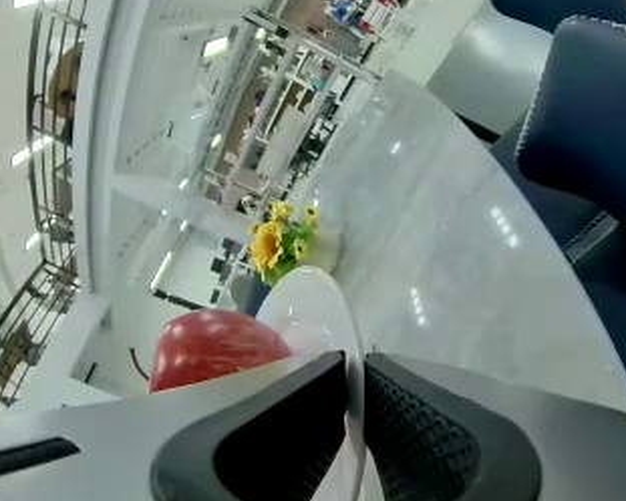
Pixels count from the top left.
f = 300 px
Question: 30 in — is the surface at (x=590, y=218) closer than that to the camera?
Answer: Yes.

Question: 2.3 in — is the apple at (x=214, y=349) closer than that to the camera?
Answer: No.

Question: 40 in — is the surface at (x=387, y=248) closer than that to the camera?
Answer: Yes.

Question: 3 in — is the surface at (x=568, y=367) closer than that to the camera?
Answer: No.

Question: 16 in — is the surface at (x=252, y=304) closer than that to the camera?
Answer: No.

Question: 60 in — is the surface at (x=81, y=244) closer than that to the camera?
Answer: No.

